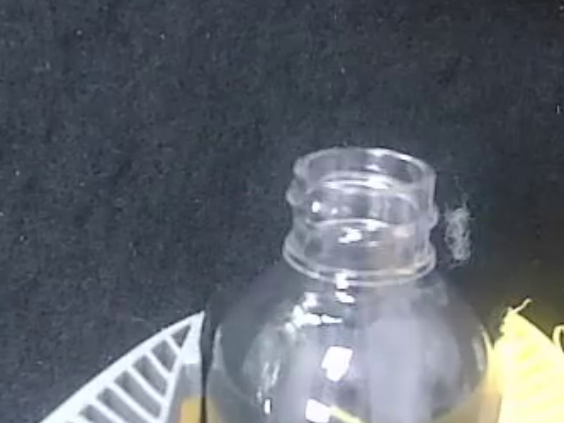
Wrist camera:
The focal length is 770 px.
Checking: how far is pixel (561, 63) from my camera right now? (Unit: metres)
0.186 metres

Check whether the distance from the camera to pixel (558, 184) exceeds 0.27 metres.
no

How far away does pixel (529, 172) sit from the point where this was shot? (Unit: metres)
0.184 metres

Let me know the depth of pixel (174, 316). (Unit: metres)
0.184 metres

